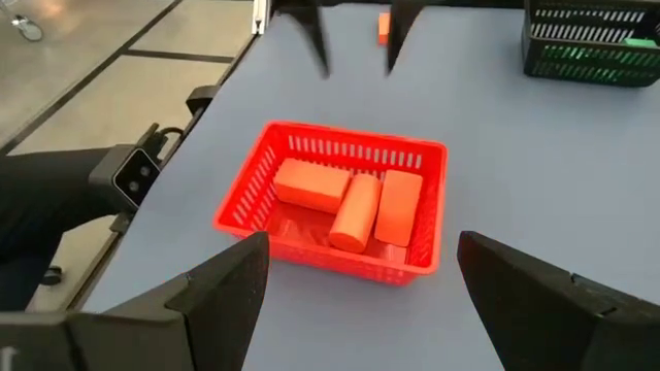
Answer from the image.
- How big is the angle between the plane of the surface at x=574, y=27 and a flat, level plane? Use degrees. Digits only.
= 63
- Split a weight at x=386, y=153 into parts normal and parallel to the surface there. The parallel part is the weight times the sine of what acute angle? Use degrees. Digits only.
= 79
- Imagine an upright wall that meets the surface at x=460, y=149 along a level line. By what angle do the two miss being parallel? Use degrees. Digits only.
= 90
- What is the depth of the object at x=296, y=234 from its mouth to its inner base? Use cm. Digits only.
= 5.5
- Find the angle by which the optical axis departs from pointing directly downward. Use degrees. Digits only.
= 38
